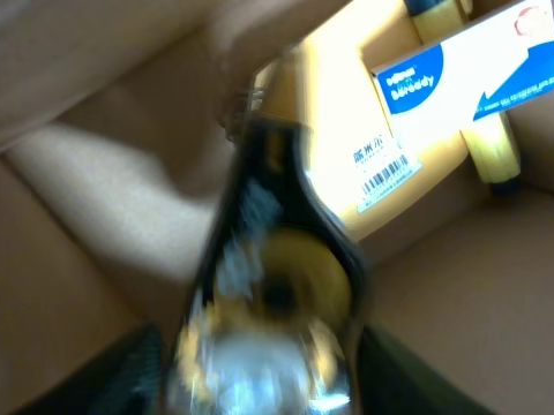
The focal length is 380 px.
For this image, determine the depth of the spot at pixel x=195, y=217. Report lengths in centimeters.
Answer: Looks like 16 cm.
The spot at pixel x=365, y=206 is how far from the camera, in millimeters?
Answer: The depth is 153 mm.
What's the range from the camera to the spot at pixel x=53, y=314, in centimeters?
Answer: Close to 11 cm.
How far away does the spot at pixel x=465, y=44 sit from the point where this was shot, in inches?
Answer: I'd estimate 5 in.
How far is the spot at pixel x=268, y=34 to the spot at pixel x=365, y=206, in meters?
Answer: That's roughly 0.08 m.
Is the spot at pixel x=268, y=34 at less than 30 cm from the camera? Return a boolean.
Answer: true
